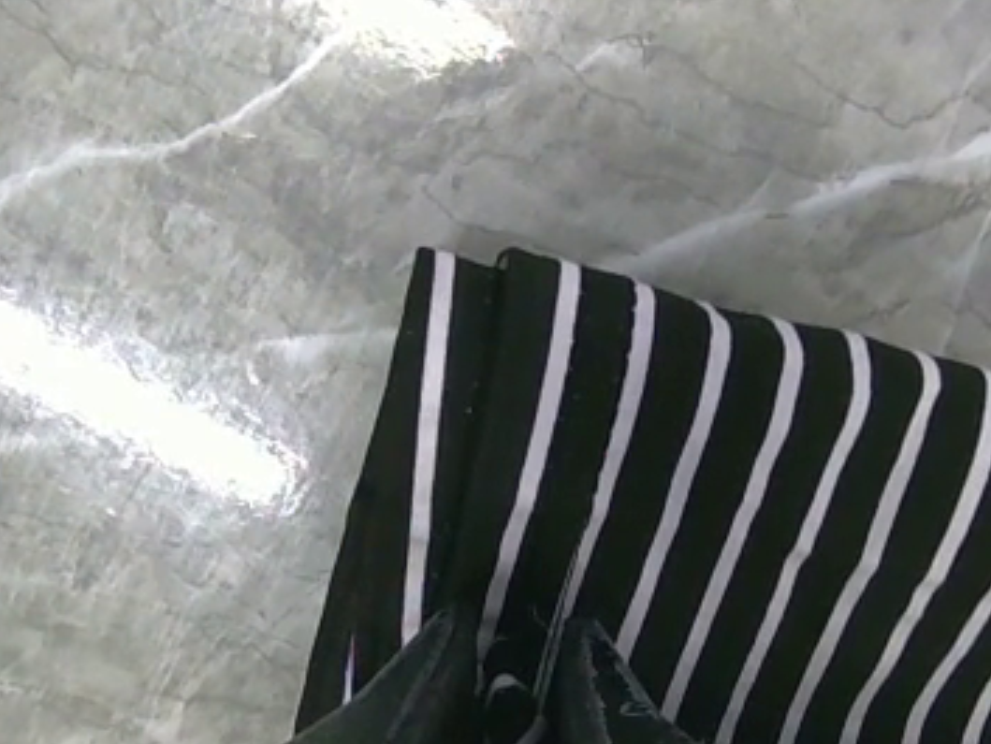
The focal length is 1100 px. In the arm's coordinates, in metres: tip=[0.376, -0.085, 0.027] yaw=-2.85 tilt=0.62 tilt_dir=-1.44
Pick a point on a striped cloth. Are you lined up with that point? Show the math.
Striped cloth: pixel (972, 613)
Where the gripper would land if lowered straight down: (513, 624)
Offset right in the image ≈ 0.067 m
Offset up in the image ≈ 0.001 m
Image right, in the arm's axes = (cos(yaw), sin(yaw)) = (cos(-2.85), sin(-2.85)) = (-0.958, -0.287)
Image up, in the arm's axes = (-sin(yaw), cos(yaw)) = (0.287, -0.958)
Move = offset right × image right + offset up × image up = 0.067 × (-0.958, -0.287) + 0.001 × (0.287, -0.958) = (-0.064, -0.020) m
New position = tip + move = (0.376, -0.085) + (-0.064, -0.020) = (0.312, -0.105) m
Length of the move = √((-0.064)² + (-0.020)²) = 0.067 m
Lined up (within 0.02 m)? 0.067 ≥ 0.02, so no
